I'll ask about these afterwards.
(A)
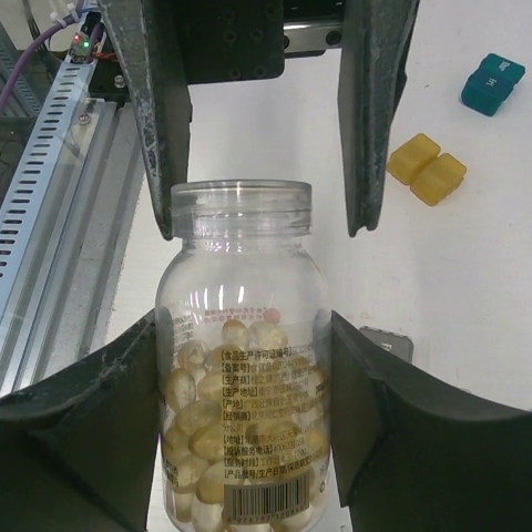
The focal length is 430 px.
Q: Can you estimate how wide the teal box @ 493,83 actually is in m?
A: 0.04 metres
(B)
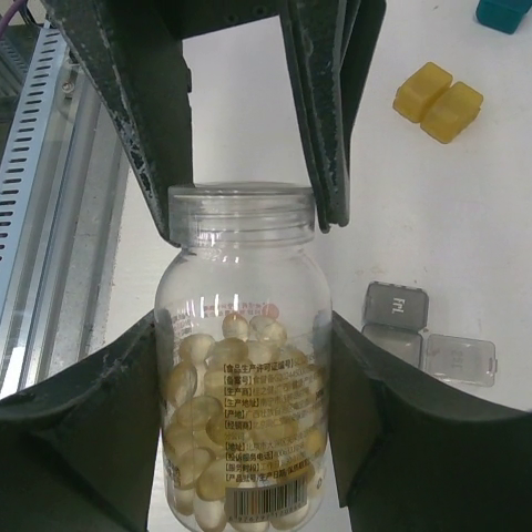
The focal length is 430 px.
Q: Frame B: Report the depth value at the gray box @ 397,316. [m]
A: 0.28 metres
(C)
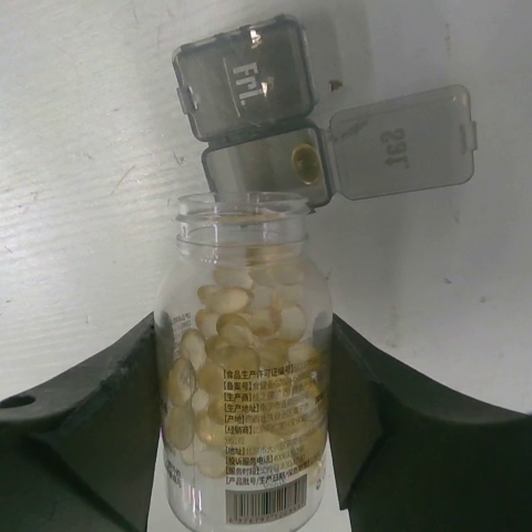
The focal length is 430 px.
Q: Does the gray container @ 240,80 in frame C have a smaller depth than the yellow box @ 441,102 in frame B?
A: yes
